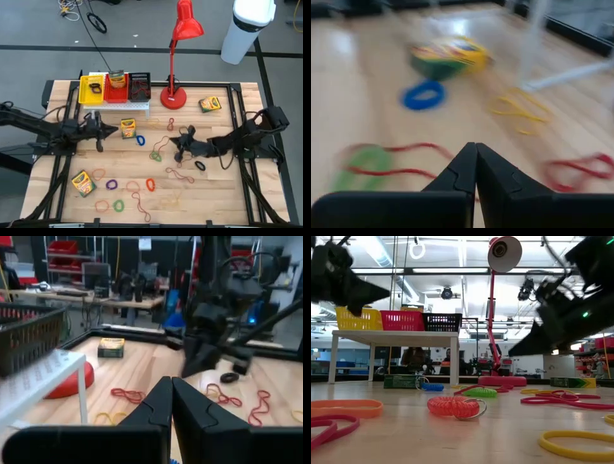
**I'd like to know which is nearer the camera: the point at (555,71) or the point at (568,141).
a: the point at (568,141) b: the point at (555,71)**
a

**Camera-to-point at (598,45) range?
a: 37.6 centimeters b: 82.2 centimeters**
a

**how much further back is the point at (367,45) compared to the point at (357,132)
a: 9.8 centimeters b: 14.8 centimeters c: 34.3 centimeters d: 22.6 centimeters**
b

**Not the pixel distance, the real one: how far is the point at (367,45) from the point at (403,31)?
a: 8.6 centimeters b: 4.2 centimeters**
a

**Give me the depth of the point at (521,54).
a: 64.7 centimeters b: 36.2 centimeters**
b

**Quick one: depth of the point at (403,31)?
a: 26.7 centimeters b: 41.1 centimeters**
b

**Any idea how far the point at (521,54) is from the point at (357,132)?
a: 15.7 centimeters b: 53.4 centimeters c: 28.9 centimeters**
c

